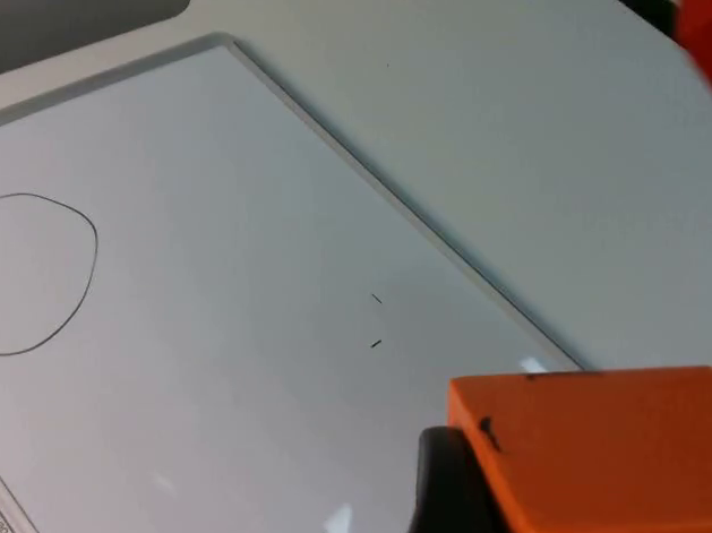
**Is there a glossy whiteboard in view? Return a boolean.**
True

